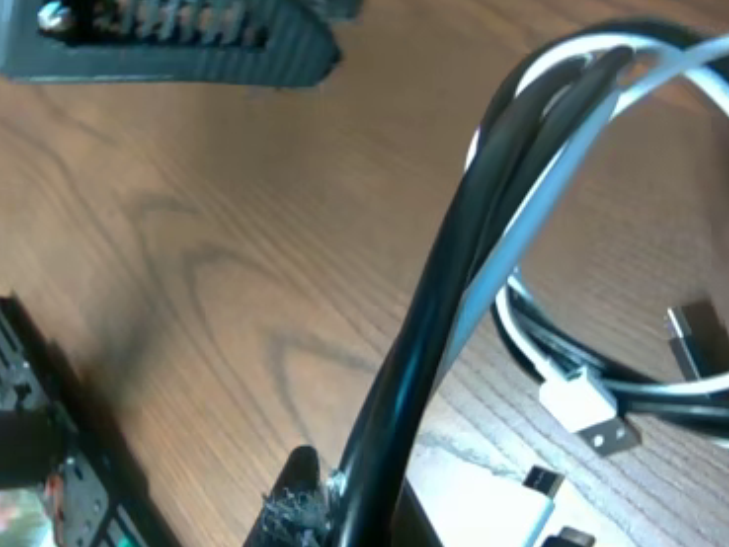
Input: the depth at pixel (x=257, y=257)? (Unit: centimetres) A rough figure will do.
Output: Approx. 43cm
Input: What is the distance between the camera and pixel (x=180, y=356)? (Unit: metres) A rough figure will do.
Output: Approx. 0.47m
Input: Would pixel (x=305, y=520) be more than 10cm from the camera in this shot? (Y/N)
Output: N
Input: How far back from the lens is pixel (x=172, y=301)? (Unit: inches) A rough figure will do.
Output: Approx. 19in
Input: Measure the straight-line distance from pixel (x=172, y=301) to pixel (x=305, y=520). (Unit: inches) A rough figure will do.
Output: Approx. 17in
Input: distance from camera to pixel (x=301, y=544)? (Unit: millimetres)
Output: Approx. 66mm
